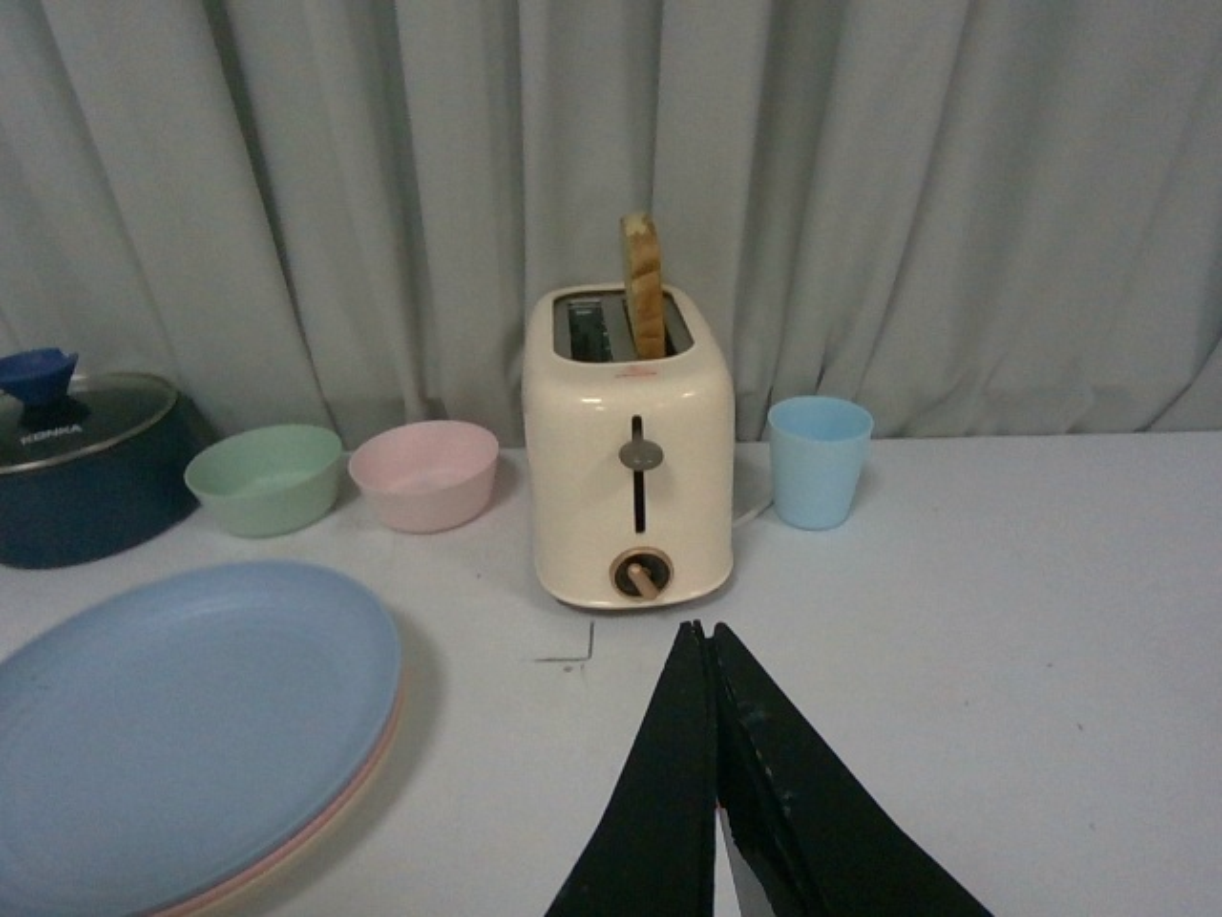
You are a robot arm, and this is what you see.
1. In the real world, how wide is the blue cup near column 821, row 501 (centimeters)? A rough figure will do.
7 cm
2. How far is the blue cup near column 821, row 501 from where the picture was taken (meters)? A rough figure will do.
0.57 m
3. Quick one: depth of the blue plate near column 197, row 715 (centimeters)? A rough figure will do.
43 cm
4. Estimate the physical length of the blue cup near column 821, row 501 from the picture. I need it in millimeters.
105 mm
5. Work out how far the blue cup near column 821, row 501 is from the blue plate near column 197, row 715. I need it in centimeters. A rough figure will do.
43 cm
